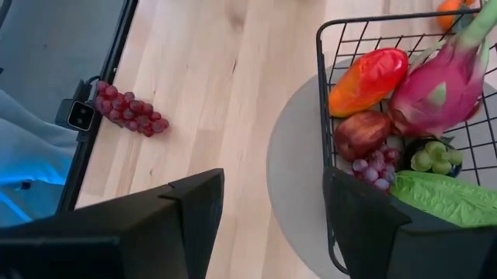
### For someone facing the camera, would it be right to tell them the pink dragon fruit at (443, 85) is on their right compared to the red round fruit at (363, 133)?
No.

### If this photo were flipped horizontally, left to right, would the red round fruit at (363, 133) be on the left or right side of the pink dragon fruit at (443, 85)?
Right.

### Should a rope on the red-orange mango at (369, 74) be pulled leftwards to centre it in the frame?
Yes.

